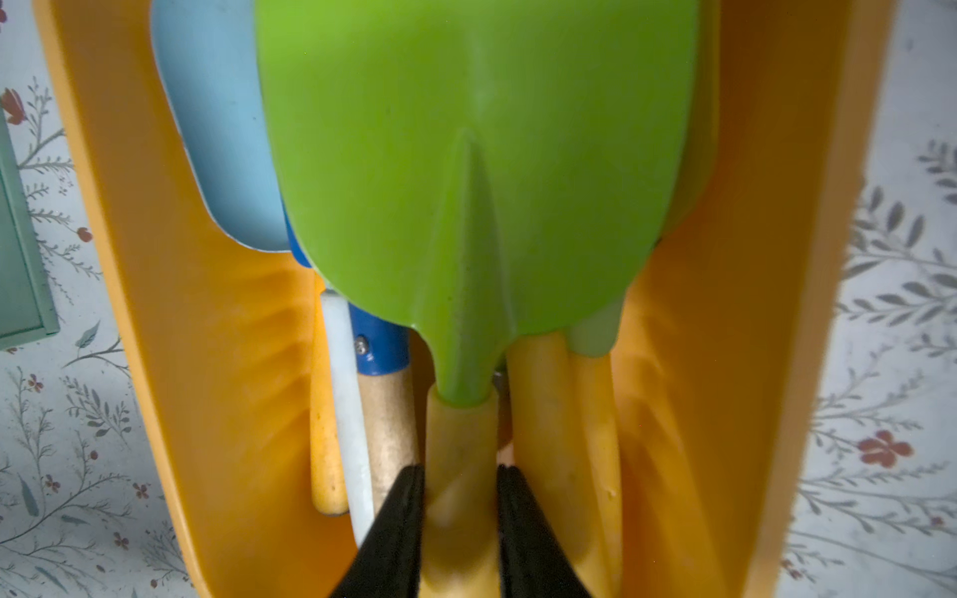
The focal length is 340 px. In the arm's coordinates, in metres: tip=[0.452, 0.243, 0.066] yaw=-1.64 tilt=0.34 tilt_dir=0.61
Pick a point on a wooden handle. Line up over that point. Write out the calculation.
Wooden handle: pixel (390, 437)
Where the gripper would land: (465, 484)
Offset right in the picture ≈ -0.026 m
Offset up in the picture ≈ 0.005 m
Picture right, in the arm's axes = (cos(yaw), sin(yaw)) = (cos(-1.64), sin(-1.64)) = (-0.069, -0.998)
Picture up, in the arm's axes = (-sin(yaw), cos(yaw)) = (0.998, -0.069)
Move = offset right × picture right + offset up × picture up = -0.026 × (-0.069, -0.998) + 0.005 × (0.998, -0.069) = (0.007, 0.026) m
Goal = tip + move = (0.452, 0.243) + (0.007, 0.026) = (0.459, 0.269) m
Distance to move = √(0.007² + 0.026²) = 0.027 m
Lined up to begin with (within 0.02 m)? 0.027 ≥ 0.02, so no
